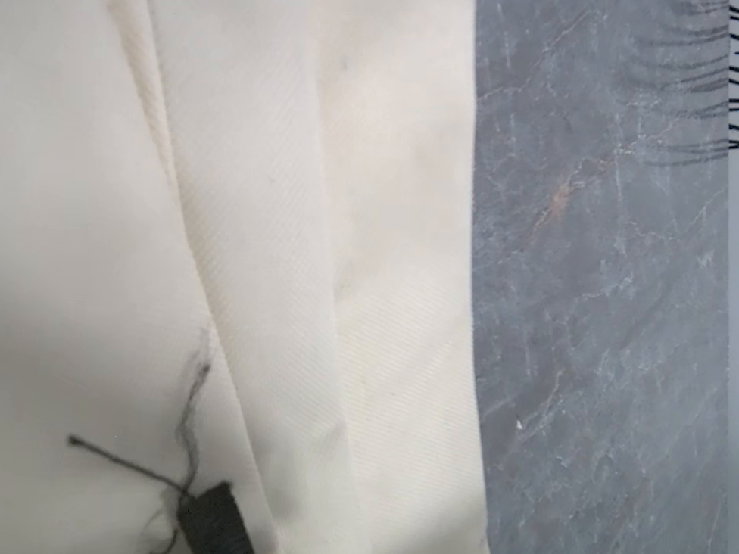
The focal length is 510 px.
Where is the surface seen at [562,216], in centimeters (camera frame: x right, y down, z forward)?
(8.2, -2.4, 24.6)

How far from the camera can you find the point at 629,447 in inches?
11.96

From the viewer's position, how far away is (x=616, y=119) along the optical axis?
286 millimetres

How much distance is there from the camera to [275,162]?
0.096 metres

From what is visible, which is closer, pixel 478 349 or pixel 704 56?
pixel 478 349

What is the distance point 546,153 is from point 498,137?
3.6cm

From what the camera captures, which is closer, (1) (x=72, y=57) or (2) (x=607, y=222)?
(1) (x=72, y=57)

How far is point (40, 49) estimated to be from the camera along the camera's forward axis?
7.2 centimetres

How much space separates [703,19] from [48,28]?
417mm

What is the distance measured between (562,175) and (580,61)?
52mm

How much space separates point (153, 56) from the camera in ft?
0.275

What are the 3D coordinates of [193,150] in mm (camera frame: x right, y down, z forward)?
(-31, -21, 86)

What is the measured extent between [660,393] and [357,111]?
294 millimetres

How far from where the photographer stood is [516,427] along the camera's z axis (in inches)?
8.61

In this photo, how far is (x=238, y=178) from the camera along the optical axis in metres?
0.091

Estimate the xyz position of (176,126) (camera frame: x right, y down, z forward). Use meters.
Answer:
(-0.033, -0.024, 0.084)

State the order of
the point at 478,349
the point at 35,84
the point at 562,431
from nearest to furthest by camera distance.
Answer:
1. the point at 35,84
2. the point at 478,349
3. the point at 562,431

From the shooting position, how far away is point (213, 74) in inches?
3.43

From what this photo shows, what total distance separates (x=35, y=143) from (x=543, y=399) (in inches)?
8.56

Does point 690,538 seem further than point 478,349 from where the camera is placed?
Yes

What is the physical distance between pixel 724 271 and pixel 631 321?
0.568ft

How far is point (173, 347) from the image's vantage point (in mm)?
88

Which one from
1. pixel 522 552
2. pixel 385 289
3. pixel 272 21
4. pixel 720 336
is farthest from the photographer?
pixel 720 336
